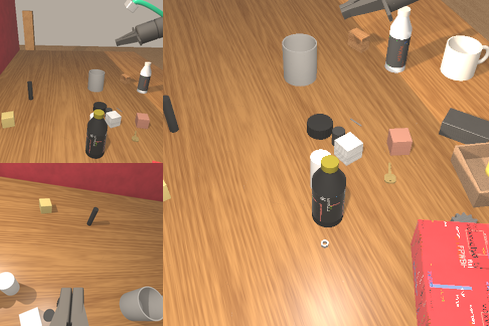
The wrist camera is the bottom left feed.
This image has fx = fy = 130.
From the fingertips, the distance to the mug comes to 16.0 inches.
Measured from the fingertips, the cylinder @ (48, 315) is 10.6 inches away.
